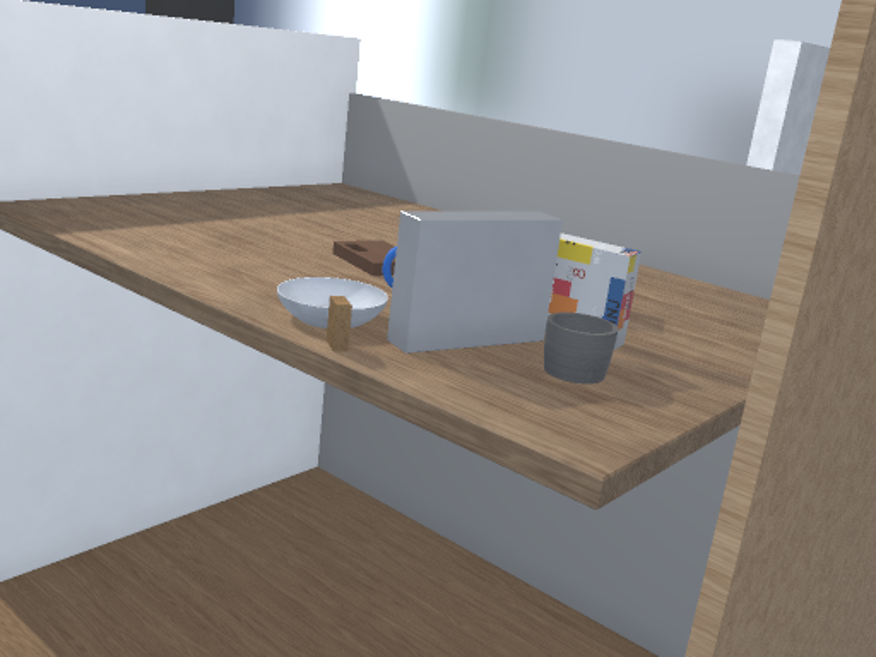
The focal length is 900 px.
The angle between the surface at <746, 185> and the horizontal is 90 degrees.
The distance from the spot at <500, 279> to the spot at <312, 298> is 235 mm.
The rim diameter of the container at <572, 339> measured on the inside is 65 mm.
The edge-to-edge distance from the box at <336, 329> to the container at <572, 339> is 204 mm.
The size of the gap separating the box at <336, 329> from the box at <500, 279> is 53 mm.
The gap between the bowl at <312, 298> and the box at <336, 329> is 14 mm.
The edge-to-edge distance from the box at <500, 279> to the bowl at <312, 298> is 25 mm.
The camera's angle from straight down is 72 degrees.
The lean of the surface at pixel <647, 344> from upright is 90 degrees.
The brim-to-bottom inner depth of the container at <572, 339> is 53 mm.
